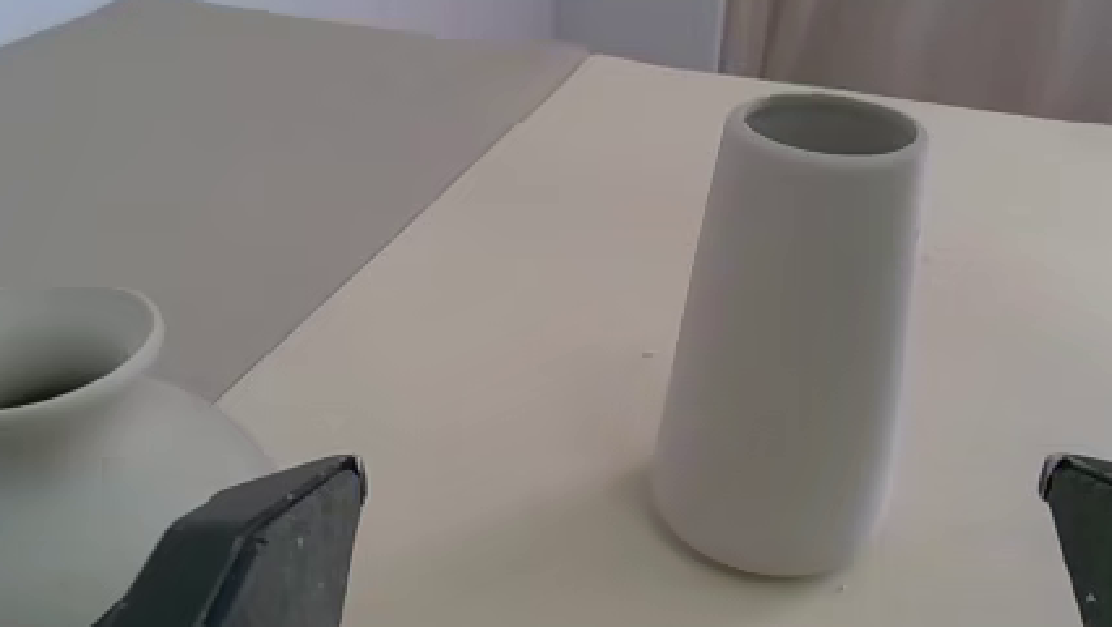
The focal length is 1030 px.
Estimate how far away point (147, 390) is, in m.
0.196
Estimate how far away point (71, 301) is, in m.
0.201
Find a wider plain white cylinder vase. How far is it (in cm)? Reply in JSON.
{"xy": [779, 421], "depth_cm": 30.0}
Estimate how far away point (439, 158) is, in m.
0.602
